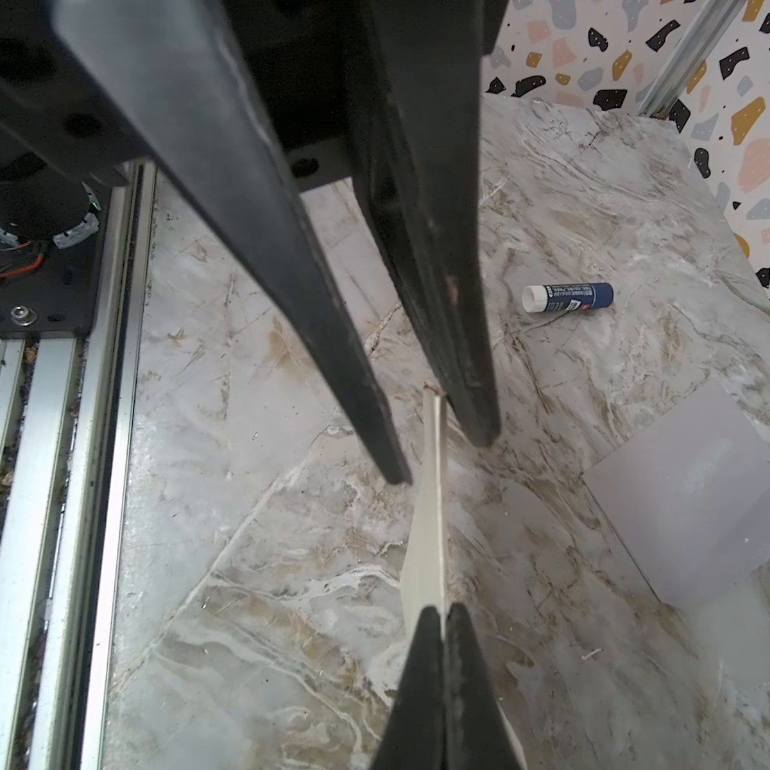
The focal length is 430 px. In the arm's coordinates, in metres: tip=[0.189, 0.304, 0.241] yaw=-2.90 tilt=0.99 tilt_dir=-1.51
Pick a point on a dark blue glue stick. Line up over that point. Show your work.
Dark blue glue stick: at (566, 295)
Where the gripper would land: (350, 634)
Gap right in the image: about 0.187 m
Gap up in the image: about 0.277 m
Image right, in the arm's axes = (cos(yaw), sin(yaw)) = (cos(-2.90), sin(-2.90)) = (-0.971, -0.239)
Image up, in the arm's axes = (-sin(yaw), cos(yaw)) = (0.239, -0.971)
Move = gap right * image right + gap up * image up = 0.187 * (-0.971, -0.239) + 0.277 * (0.239, -0.971) = (-0.115, -0.314) m
New position = tip + move = (0.189, 0.304) + (-0.115, -0.314) = (0.074, -0.010) m
Distance to move = sqrt((-0.115)^2 + (-0.314)^2) = 0.334 m
Lined up before the move (within 0.02 m)? 0.334 >= 0.02, so no
